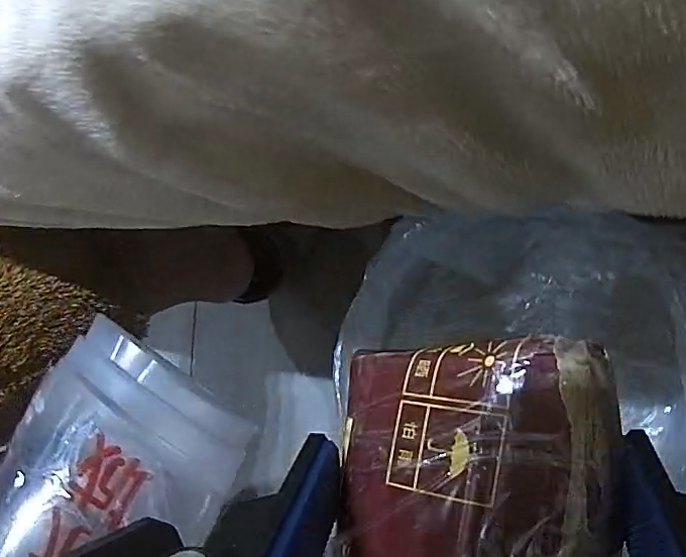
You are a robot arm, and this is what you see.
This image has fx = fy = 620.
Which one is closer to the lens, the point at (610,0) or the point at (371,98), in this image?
point at (610,0)
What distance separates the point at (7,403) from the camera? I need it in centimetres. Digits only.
34.6
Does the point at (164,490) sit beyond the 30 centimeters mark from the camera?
No.
